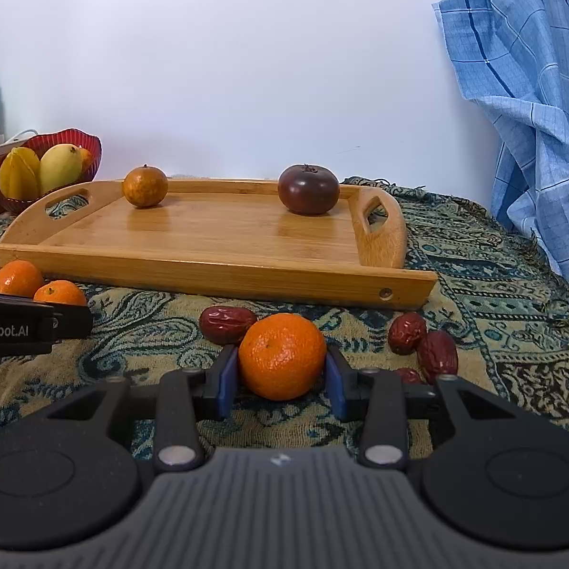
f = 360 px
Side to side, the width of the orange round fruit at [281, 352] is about 33 mm.
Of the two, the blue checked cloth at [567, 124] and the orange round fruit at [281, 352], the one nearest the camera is the orange round fruit.
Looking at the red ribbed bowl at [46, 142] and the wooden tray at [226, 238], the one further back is the red ribbed bowl.
